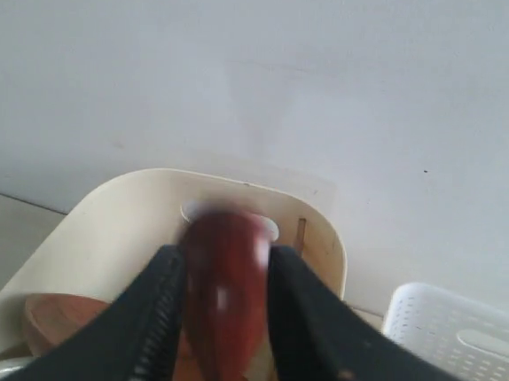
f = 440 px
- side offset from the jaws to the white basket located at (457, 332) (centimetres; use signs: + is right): 16
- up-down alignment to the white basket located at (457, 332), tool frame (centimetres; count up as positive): -14
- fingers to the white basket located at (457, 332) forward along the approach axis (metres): 0.13
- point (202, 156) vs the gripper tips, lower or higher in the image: higher
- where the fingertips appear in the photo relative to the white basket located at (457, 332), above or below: above
